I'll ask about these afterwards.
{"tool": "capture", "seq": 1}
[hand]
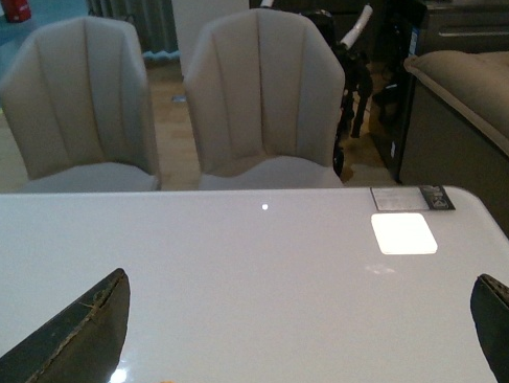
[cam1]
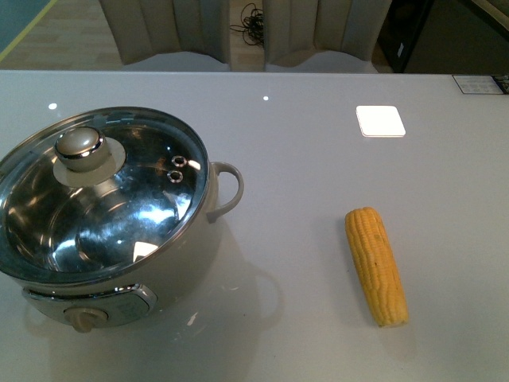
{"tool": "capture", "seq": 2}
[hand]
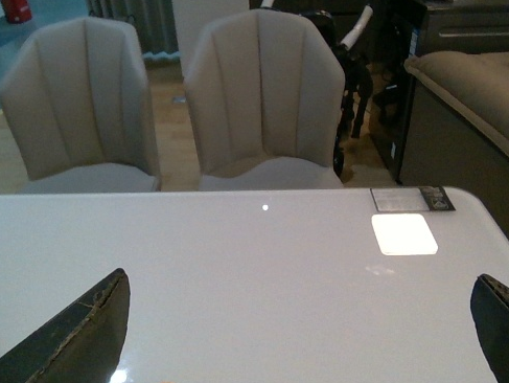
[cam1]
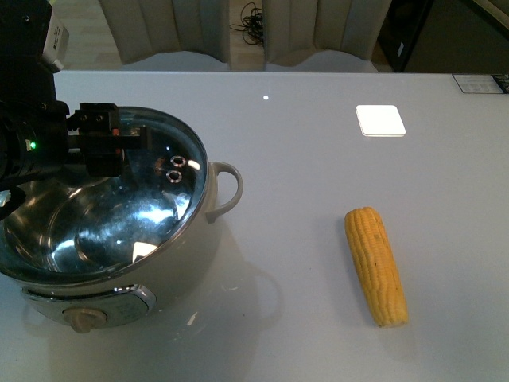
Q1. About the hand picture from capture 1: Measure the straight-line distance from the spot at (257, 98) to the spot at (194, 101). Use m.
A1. 0.178 meters

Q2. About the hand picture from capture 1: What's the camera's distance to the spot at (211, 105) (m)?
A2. 1.115 meters

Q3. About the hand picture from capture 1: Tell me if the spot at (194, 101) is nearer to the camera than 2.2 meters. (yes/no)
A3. Yes

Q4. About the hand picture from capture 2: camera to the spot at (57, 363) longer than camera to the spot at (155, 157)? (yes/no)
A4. No

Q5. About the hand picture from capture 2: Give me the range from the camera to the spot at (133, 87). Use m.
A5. 1.132 meters

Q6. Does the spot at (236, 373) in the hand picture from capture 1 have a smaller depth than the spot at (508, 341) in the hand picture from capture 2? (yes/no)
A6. No

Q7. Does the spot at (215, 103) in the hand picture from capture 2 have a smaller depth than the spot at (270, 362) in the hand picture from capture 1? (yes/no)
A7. No

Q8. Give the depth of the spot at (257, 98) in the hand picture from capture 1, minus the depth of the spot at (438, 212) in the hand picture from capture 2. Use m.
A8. 0.430 meters

